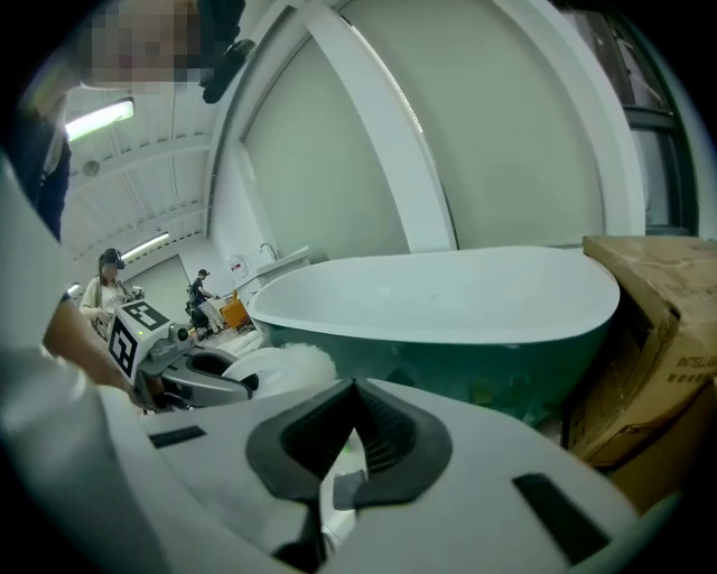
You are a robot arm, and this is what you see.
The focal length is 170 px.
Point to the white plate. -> I don't see the white plate anywhere in the frame.
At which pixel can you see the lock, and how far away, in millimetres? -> I don't see any lock in this image.
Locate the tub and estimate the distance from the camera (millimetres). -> 448,302, 712 mm
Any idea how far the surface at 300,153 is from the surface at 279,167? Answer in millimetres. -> about 338 mm
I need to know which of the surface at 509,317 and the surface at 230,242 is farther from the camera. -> the surface at 230,242
